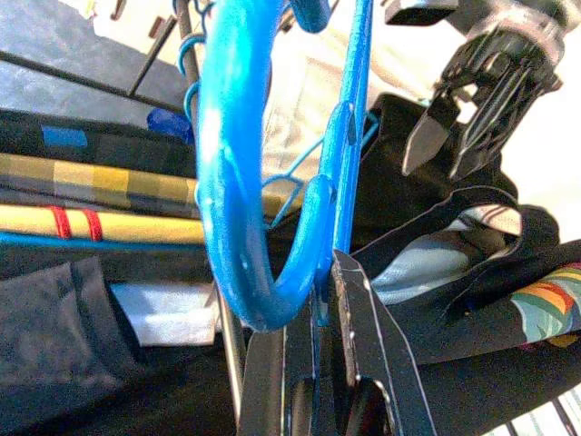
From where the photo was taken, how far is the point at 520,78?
22.1cm

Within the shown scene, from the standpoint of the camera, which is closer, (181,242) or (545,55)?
(545,55)

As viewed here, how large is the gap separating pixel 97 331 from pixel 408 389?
25.8 cm

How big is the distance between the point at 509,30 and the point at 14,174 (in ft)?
1.298

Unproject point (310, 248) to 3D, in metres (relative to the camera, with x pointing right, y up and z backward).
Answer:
(0.004, -0.007, -0.081)

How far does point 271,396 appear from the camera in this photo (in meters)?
0.063

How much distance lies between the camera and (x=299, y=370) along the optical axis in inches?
2.62

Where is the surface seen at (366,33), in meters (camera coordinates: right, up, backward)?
(0.034, 0.083, -0.168)

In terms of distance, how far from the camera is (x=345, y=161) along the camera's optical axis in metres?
0.136

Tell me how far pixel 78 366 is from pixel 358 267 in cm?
25.2

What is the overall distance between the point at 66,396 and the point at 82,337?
4.7cm

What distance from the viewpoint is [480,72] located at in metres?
0.224

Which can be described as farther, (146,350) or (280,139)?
(280,139)

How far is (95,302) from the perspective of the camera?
10.40 inches

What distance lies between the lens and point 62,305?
0.847ft

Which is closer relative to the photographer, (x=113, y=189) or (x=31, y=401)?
(x=31, y=401)

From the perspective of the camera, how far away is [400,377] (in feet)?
0.209
